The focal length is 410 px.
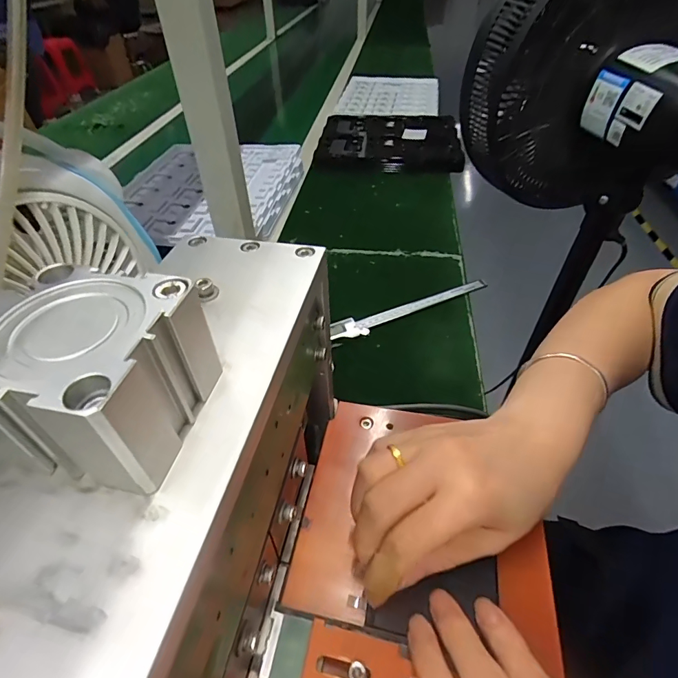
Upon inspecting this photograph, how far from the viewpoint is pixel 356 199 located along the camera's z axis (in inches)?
30.71

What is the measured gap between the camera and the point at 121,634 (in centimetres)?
9.7

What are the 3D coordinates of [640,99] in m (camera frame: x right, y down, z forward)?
(0.320, -0.254, 0.434)

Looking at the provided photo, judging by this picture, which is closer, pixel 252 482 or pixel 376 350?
pixel 252 482

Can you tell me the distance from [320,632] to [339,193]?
2.446 feet

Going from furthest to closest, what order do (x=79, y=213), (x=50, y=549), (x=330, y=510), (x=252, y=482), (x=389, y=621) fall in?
(x=79, y=213), (x=330, y=510), (x=389, y=621), (x=252, y=482), (x=50, y=549)

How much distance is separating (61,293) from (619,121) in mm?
567

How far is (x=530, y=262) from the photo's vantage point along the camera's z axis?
75.6 centimetres

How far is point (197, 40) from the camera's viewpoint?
0.383 metres

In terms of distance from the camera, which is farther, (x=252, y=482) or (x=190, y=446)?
(x=252, y=482)

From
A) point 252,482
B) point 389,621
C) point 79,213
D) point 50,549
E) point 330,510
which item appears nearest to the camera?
point 50,549

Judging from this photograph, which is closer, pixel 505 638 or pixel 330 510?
pixel 505 638

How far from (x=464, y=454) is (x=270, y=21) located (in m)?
2.591

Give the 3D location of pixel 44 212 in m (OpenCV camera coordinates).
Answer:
(-0.232, -0.100, 0.324)

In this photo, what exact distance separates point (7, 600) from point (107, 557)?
0.075ft

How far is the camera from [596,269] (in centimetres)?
61.8

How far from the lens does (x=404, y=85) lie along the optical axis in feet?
4.242

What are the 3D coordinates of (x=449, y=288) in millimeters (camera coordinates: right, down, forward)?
(155, -71, 578)

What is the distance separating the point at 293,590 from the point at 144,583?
13.4 cm

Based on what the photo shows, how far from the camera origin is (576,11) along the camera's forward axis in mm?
530

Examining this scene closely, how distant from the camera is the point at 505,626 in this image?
19.6 centimetres

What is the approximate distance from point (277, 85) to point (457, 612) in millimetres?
2395

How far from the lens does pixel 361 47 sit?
6.422 feet
